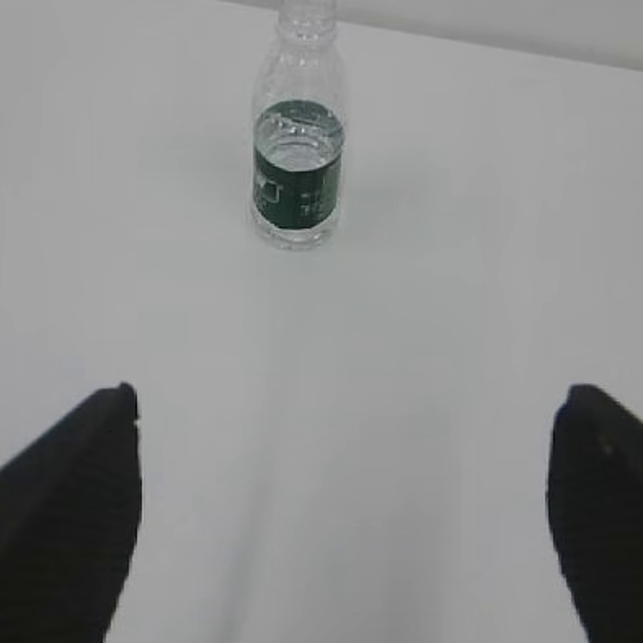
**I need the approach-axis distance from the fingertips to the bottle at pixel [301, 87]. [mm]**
342 millimeters

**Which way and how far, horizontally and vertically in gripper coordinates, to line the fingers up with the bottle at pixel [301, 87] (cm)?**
Left 1.7 centimeters; down 3.0 centimeters

